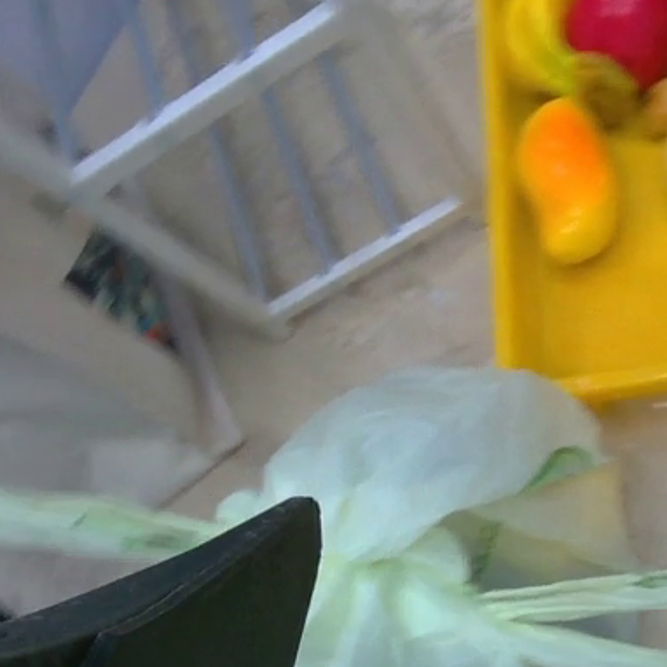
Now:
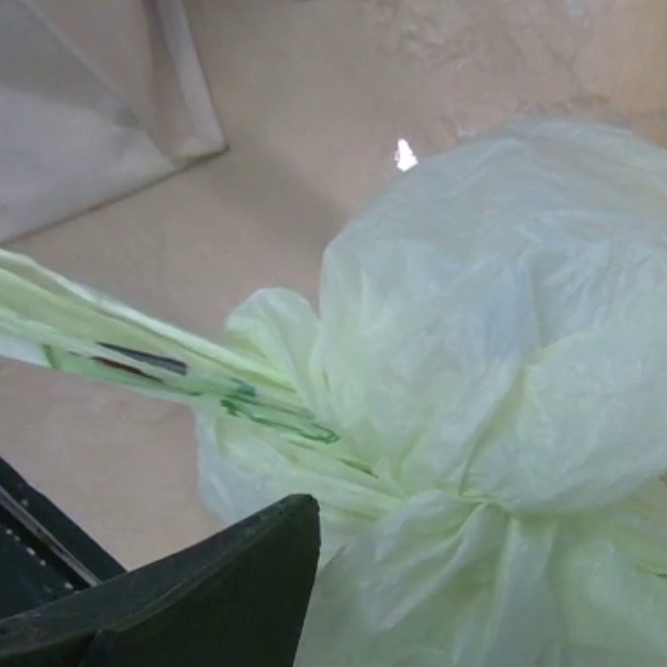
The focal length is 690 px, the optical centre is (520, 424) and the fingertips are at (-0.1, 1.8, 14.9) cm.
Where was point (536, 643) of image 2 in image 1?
[383, 645]
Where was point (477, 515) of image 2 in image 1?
[334, 570]
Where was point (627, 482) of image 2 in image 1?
[411, 535]
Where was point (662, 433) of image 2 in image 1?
[422, 506]
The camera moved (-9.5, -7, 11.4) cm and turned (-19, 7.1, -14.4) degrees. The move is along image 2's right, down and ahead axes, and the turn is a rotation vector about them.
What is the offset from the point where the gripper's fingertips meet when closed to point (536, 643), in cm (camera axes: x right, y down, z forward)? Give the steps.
In image 1: (383, 645)
Lens distortion: small
Without the rotation = (383, 645) rotated by (19, -7.1, 14.4) degrees = (277, 364)
Parallax in y = 364 - 643 = -279 px
Pixels from centre = 364 - 424 = -60 px
Depth = (focal length · move down - pixels from centre · move ahead) / parallax = (690 · (-7) - (-60) · 11.4) / (-279) = (-4830 - (-684)) / (-279) = -4146 / (-279) = 14.9 cm
Right of the camera = (x - centre x) · depth / focal length = (536 - 520) · 14.9 / 690 = 0.3 cm
Down from the camera = (y - centre y) · depth / focal length = (643 - 424) · 14.9 / 690 = 4.7 cm
Offset = (right, down, depth) - fingertips = (0.3, 4.7, 14.9) - (-0.1, 1.8, 14.9) = (0.4, 2.9, 0.0) cm
Would the fingertips close on that exact spot? no
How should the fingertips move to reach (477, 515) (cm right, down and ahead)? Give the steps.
In image 1: (334, 570)
Lens distortion: small
Without the rotation = (334, 570) rotated by (19, -7.1, 14.4) degrees = (237, 278)
Parallax in x = 237 - 477 = -240 px
Pixels from centre = 237 - 520 = -283 px
Depth = (focal length · move right - pixels from centre · move ahead) / parallax = (690 · (-9.5) - (-283) · 11.4) / (-240) = (-6555 - (-3226.2)) / (-240) = -3328.8 / (-240) = 13.9 cm
Right of the camera = (x - centre x) · depth / focal length = (477 - 520) · 13.9 / 690 = -0.9 cm
Down from the camera = (y - centre y) · depth / focal length = (515 - 424) · 13.9 / 690 = 1.8 cm
Offset = (right, down, depth) - fingertips = (-0.9, 1.8, 13.9) - (-0.1, 1.8, 14.9) = (-0.8, 0.0, -1.0) cm
Would the fingertips close on that exact spot? yes
